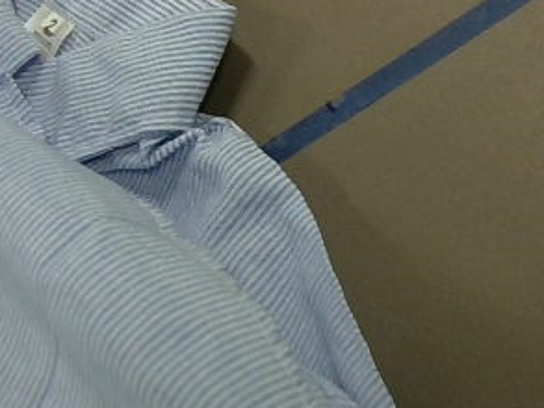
- Distance from camera: which is greater, the surface at (505,369) or the surface at (67,0)?
a. the surface at (67,0)
b. the surface at (505,369)
- a
- Distance from camera: which is greater, the surface at (478,312) or the surface at (168,127)?
a. the surface at (478,312)
b. the surface at (168,127)
- b
- Next, the distance between the surface at (505,369) and the surface at (67,0).
a. 50.5 cm
b. 23.0 cm
- b
- What distance is there between the surface at (478,312) and the surface at (327,338)?
a. 3.1 cm
b. 4.4 cm
- b
- The surface at (468,17) is how far from the camera?
a. 12.2 cm
b. 18.2 cm
c. 27.1 cm
- c
- How far is the surface at (468,17) located from the surface at (168,127)?
a. 33.7 cm
b. 19.1 cm
c. 10.9 cm
d. 59.5 cm
- c
- If I'm looking through this camera, how far away is the surface at (357,312)?
a. 53.1 cm
b. 25.2 cm
c. 236.1 cm
d. 111.9 cm
- b
